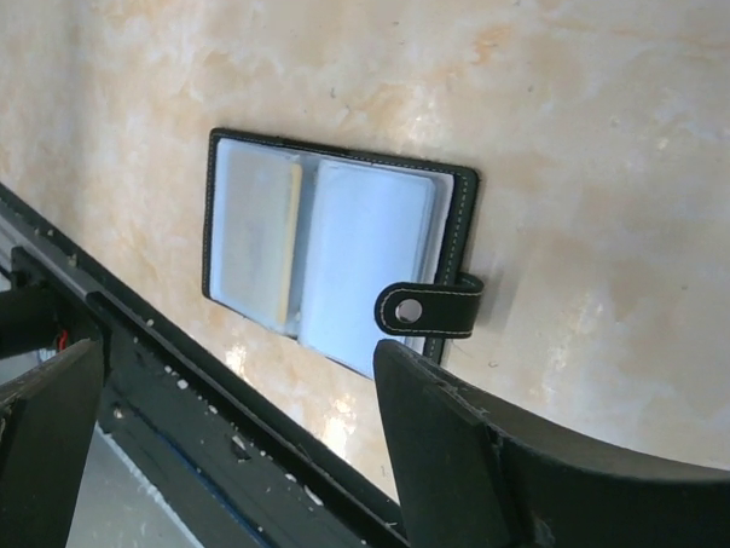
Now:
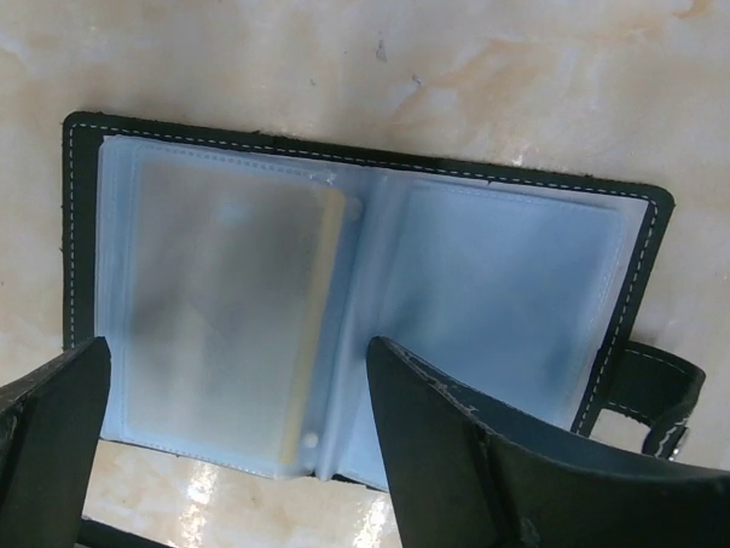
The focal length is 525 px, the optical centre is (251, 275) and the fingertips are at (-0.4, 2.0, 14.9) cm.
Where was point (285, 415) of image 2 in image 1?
[280, 296]
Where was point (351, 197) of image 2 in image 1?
[307, 169]
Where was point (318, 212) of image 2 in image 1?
[291, 176]
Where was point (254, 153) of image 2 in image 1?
[274, 146]
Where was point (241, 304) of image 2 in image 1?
[263, 226]
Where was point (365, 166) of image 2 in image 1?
[316, 153]
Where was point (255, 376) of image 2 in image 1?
[268, 269]
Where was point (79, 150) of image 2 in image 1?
[213, 146]
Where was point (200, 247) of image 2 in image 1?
[249, 194]
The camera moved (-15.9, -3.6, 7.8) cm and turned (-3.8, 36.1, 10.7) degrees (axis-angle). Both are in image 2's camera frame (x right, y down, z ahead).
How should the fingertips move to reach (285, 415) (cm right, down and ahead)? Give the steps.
In image 1: (280, 296)
Lens distortion: small
With the camera's turn undone = (280, 296) rotated by (3.8, -36.1, -10.7) degrees = (-86, 290)
Parallax in x = -86 - 285 = -371 px
Pixels from centre = -86 - 251 = -337 px
Depth = (focal length · move right - pixels from centre · move ahead) / parallax = (525 · (-15.9) - (-337) · 7.8) / (-371) = (-8347.5 - (-2628.6)) / (-371) = -5718.9 / (-371) = 15.4 cm
Right of the camera = (x - centre x) · depth / focal length = (285 - 251) · 15.4 / 525 = 1.0 cm
Down from the camera = (y - centre y) · depth / focal length = (415 - 275) · 15.4 / 525 = 4.1 cm
Offset = (right, down, depth) - fingertips = (1.0, 4.1, 15.4) - (-0.4, 2.0, 14.9) = (1.4, 2.1, 0.5) cm
Between the fingers? maybe
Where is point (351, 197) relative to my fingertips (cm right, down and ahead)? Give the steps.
In image 1: (307, 169)
Lens distortion: small
With the camera's turn undone = (307, 169) rotated by (3.8, -36.1, -10.7) degrees = (-83, 136)
Parallax in x = -83 - 351 = -434 px
Pixels from centre = -83 - 251 = -334 px
Depth = (focal length · move right - pixels from centre · move ahead) / parallax = (525 · (-15.9) - (-334) · 7.8) / (-434) = (-8347.5 - (-2605.2)) / (-434) = -5742.3 / (-434) = 13.2 cm
Right of the camera = (x - centre x) · depth / focal length = (351 - 251) · 13.2 / 525 = 2.5 cm
Down from the camera = (y - centre y) · depth / focal length = (197 - 275) · 13.2 / 525 = -2.0 cm
Offset = (right, down, depth) - fingertips = (2.5, -2.0, 13.2) - (-0.4, 2.0, 14.9) = (2.9, -4.0, -1.7) cm
Between the fingers? no
